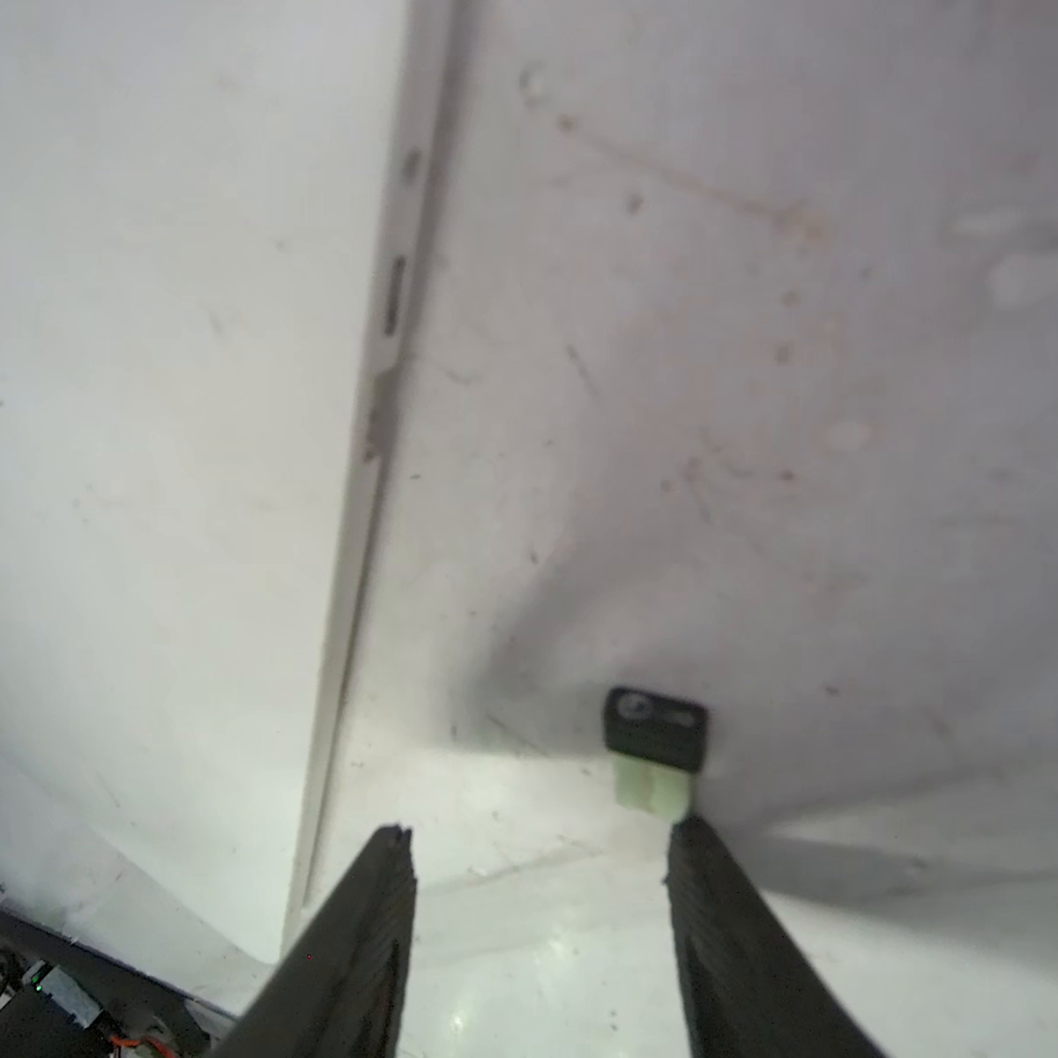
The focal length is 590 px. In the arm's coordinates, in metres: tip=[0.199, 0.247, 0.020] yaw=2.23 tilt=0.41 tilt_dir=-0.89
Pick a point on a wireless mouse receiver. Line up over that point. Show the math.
Wireless mouse receiver: at (656, 746)
Spot straight below the gripper: (563, 801)
Offset right in the picture ≈ 0.014 m
Offset up in the picture ≈ 0.022 m
Picture right, in the arm's axes = (cos(yaw), sin(yaw)) = (cos(2.23), sin(2.23)) = (-0.612, 0.790)
Picture up, in the arm's axes = (-sin(yaw), cos(yaw)) = (-0.790, -0.612)
Move = offset right × picture right + offset up × picture up = 0.014 × (-0.612, 0.790) + 0.022 × (-0.790, -0.612) = (-0.026, -0.002) m
Target = tip + move = (0.199, 0.247) + (-0.026, -0.002) = (0.173, 0.245) m
Length of the move = √((-0.026)² + (-0.002)²) = 0.026 m
Lined up already (within 0.02 m)? 0.026 ≥ 0.02, so no
